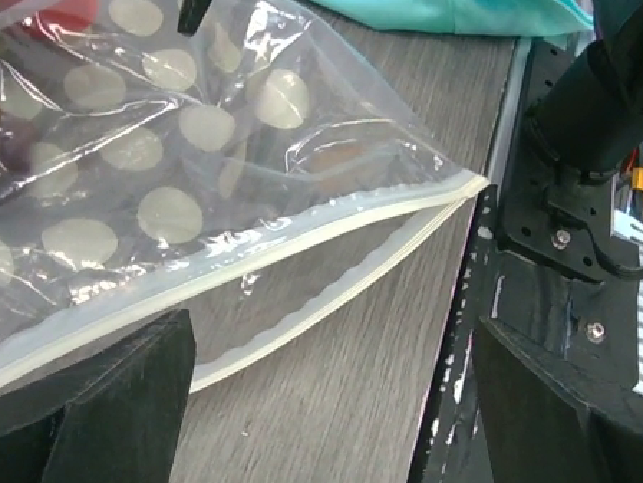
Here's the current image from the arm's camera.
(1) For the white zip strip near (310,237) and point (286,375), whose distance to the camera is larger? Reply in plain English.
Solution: Point (286,375) is the farther one.
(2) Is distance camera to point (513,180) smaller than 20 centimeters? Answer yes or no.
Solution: No.
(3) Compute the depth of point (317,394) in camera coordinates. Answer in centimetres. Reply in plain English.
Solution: 23.9 centimeters.
